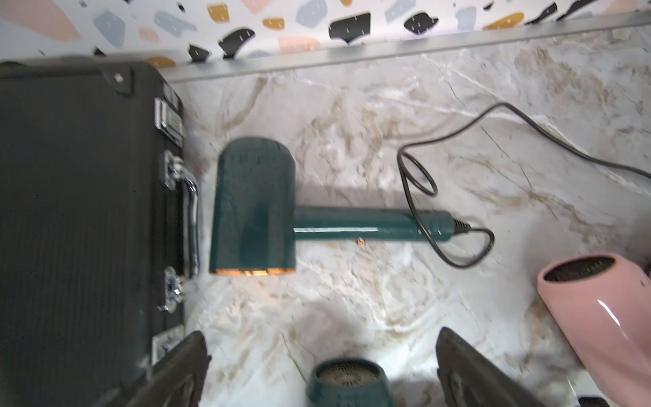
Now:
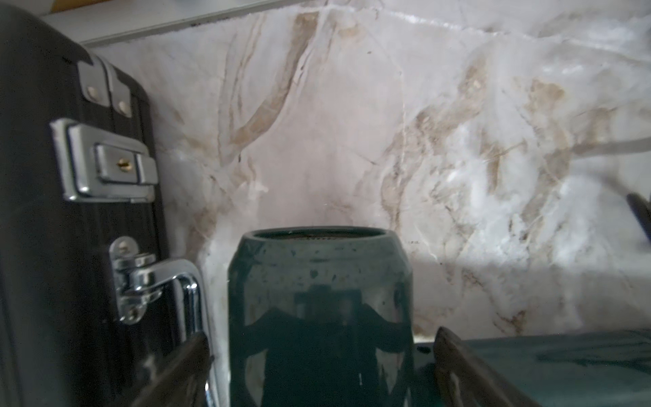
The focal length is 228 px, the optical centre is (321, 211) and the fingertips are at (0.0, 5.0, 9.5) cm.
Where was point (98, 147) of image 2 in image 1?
[168, 112]
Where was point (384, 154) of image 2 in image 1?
[296, 136]
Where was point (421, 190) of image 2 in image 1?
[314, 152]
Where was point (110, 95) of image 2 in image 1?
[171, 98]
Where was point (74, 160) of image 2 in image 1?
[161, 112]
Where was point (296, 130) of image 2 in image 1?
[254, 124]
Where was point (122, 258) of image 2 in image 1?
[169, 161]
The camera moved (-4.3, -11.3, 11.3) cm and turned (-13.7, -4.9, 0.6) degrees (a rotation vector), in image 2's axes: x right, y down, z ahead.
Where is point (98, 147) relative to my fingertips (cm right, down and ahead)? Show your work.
Match in image 1: (168, 112)
Lens distortion: small, but non-square pixels can throw off triangulation
Depth ≈ 9.6 cm
Right of the camera ≈ -9.3 cm
Down from the camera ≈ -2.5 cm
From the fingertips = (right, down, depth) − fingertips = (-9.3, -2.5, 9.6) − (0.0, 5.0, 9.5) = (-9.3, -7.5, 0.1) cm
Between the fingers? no
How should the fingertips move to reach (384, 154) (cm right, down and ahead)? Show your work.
Match in image 1: (296, 136)
Lens distortion: small
With the camera's turn undone = (296, 136) rotated by (13.7, 4.9, -0.6) degrees = (313, 70)
Shift in y = 70 − 154 = -84 px
Pixels from centre = 70 − 211 = -141 px
Depth = (focal length × move down − pixels from centre × move ahead) ÷ shift = (228 × (-11.3) − (-141) × 11.3) ÷ (-84) = (-2576.4 − (-1593.3)) ÷ (-84) = -983.1 ÷ (-84) = 11.7 cm
Right of the camera ≈ 3.2 cm
Down from the camera ≈ -2.8 cm
From the fingertips = (right, down, depth) − fingertips = (3.2, -2.8, 11.7) − (0.0, 5.0, 9.5) = (3.2, -7.8, 2.2) cm
Between the fingers? no
